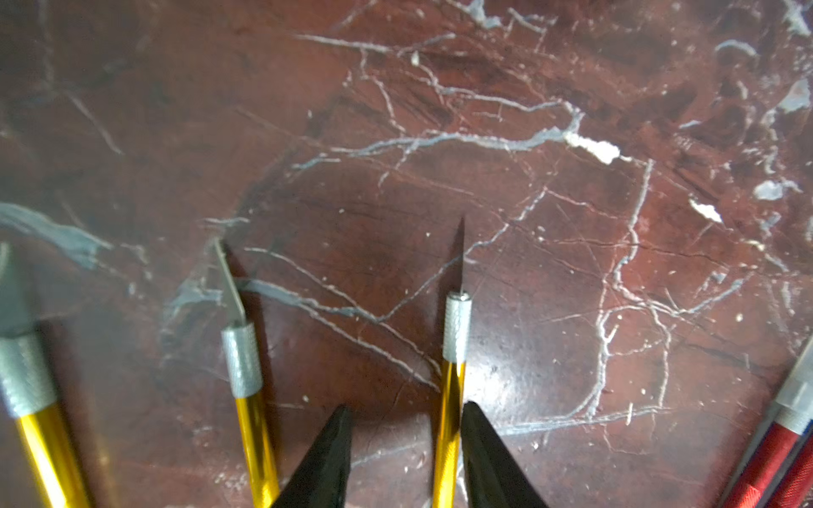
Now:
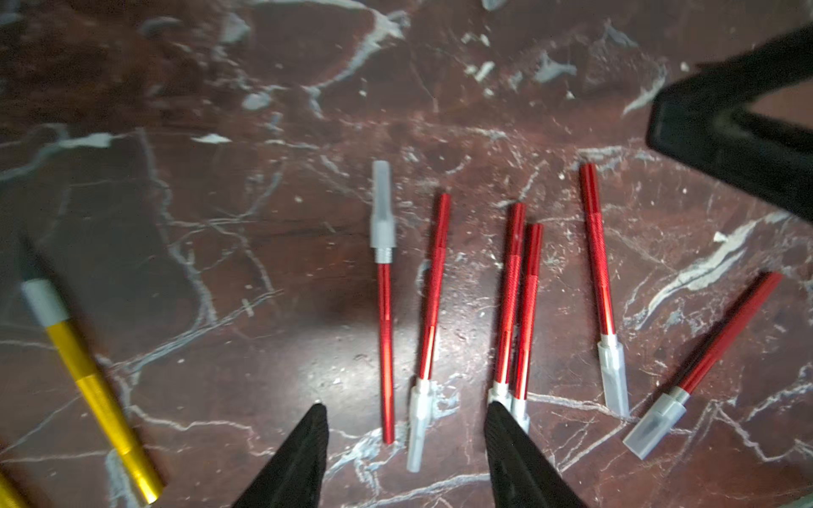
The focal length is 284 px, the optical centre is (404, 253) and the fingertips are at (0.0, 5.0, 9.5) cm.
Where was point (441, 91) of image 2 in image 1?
out of view
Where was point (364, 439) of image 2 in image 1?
out of view
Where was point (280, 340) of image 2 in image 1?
[636, 462]
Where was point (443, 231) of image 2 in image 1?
out of view
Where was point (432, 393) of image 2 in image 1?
out of view
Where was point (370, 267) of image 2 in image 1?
[754, 419]
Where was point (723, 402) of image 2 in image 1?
out of view
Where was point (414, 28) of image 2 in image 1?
out of view
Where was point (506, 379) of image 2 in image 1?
out of view
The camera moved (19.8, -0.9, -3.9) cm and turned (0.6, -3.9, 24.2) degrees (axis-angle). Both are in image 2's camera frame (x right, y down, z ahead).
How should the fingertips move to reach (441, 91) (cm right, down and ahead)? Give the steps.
Match in image 1: out of view, so can't triangulate
Depth: about 15.0 cm
Right of the camera: about 2.0 cm
Down from the camera: about -8.0 cm
From the fingertips = (right, down, depth) - fingertips = (2.0, -8.0, 15.0) - (0.0, 5.0, 9.5) = (2.0, -13.0, 5.5) cm
Between the fingers? no
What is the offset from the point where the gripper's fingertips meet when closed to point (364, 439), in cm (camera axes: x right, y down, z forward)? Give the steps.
Match in image 1: out of view, so can't triangulate
Depth: about 16.1 cm
Right of the camera: about -2.3 cm
Down from the camera: about 9.9 cm
From the fingertips = (right, down, depth) - fingertips = (-2.3, 9.9, 16.1) - (0.0, 5.0, 9.5) = (-2.3, 4.9, 6.6) cm
Between the fingers? no
